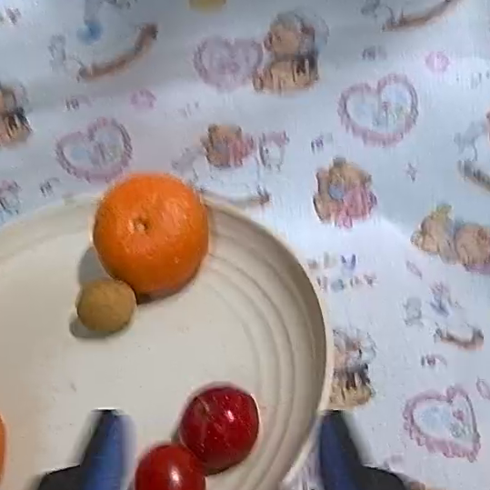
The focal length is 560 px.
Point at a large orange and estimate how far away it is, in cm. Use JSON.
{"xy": [154, 231], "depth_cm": 22.1}
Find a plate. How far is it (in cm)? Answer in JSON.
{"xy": [249, 321], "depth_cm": 22.0}
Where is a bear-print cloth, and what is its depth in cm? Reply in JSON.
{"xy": [476, 112], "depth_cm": 22.1}
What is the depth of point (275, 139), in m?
0.248
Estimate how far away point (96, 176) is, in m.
0.259
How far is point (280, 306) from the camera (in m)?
0.217
